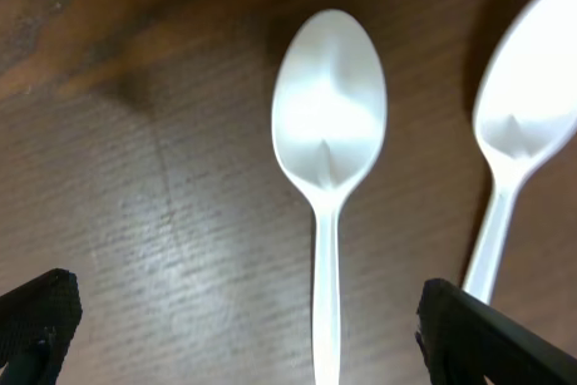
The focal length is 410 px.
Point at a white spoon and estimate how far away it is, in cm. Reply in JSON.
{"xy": [543, 75], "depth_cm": 13.1}
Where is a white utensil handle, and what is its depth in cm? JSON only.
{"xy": [326, 316], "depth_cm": 16.9}
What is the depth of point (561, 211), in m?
0.157
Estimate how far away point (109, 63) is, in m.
0.138
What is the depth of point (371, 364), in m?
0.178
